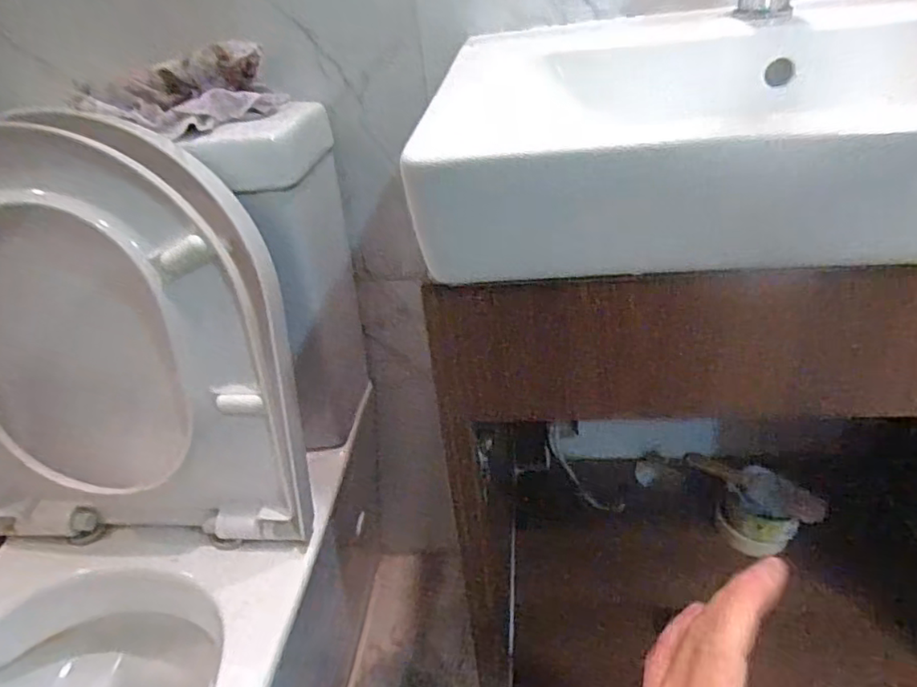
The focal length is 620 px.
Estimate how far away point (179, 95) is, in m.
0.57
